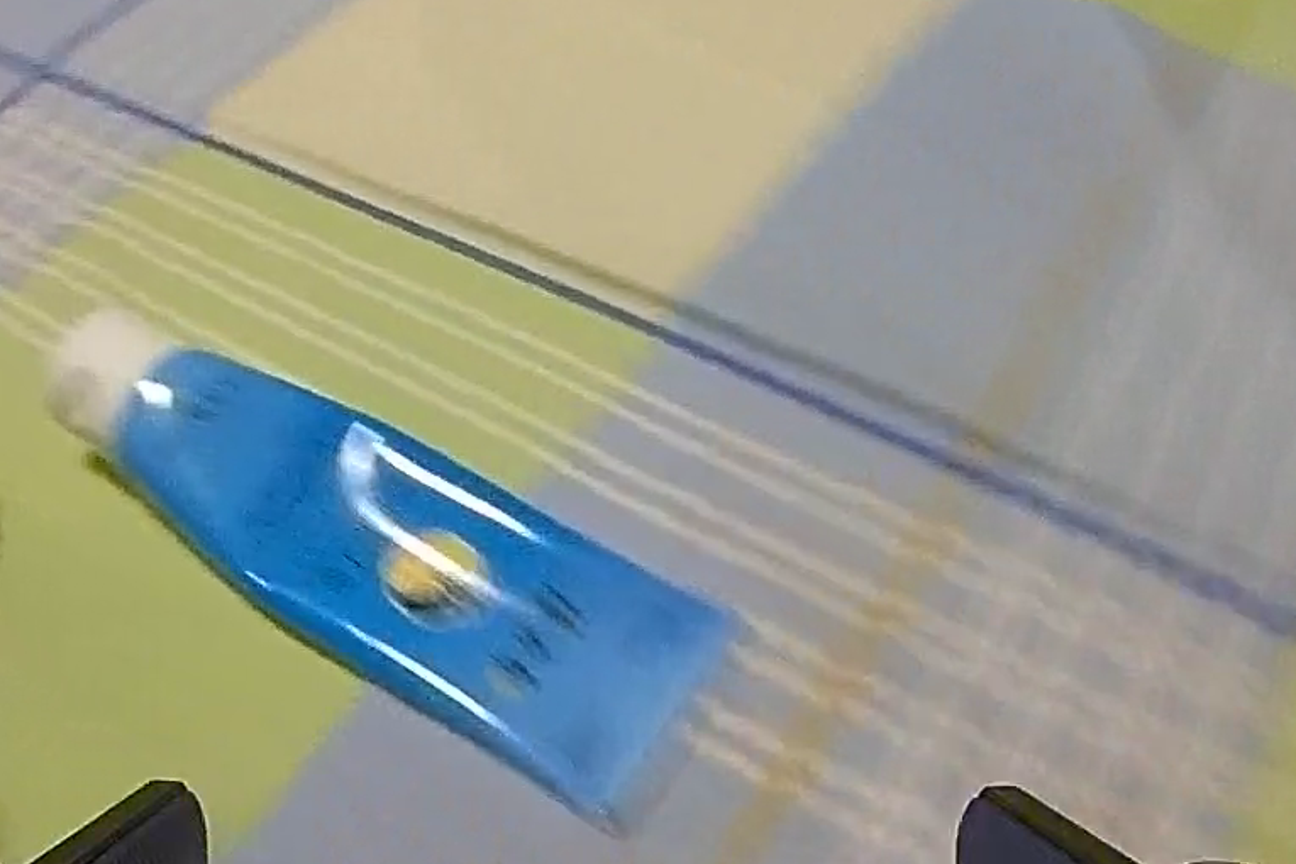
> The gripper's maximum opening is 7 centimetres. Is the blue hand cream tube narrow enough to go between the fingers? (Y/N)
Y
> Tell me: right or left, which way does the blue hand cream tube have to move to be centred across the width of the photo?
right
